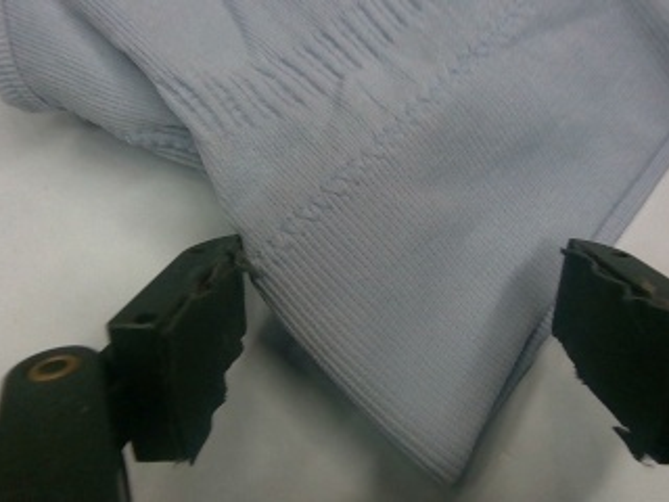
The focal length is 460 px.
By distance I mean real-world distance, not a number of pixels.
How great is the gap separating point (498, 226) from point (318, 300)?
0.047 meters

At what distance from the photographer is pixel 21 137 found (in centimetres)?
13.5

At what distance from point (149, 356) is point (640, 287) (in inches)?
2.89

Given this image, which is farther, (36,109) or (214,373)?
(36,109)

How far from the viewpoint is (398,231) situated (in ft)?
0.323

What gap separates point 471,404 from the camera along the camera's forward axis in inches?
3.73

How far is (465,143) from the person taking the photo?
106mm

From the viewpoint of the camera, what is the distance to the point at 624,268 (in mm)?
74

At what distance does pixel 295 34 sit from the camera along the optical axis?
10.6cm

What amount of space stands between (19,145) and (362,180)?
0.103 meters

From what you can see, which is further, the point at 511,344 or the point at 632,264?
the point at 511,344

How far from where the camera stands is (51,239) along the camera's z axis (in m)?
0.123

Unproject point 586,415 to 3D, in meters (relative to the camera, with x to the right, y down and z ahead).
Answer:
(0.059, 0.038, 0.102)

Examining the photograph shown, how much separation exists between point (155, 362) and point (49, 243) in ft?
0.261

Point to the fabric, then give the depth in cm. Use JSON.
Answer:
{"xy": [419, 260], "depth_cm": 9.9}

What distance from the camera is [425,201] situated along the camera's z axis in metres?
0.102

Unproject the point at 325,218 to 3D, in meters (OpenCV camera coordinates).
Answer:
(-0.002, -0.007, 0.096)
